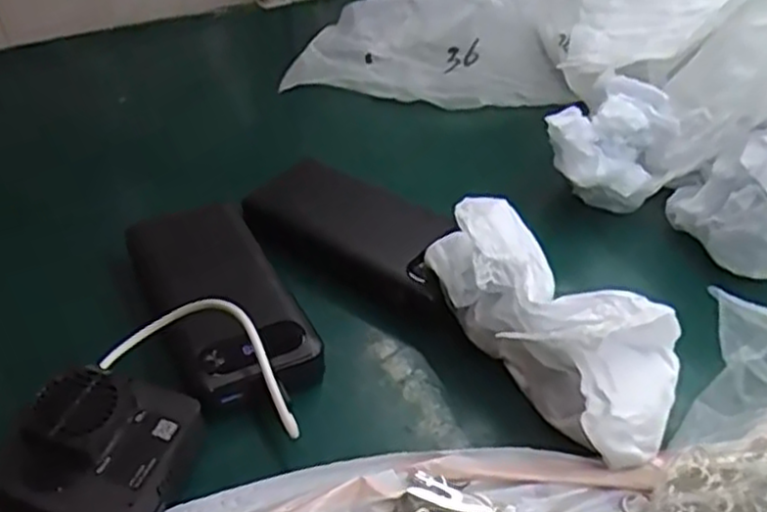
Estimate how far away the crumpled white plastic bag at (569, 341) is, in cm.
36.8
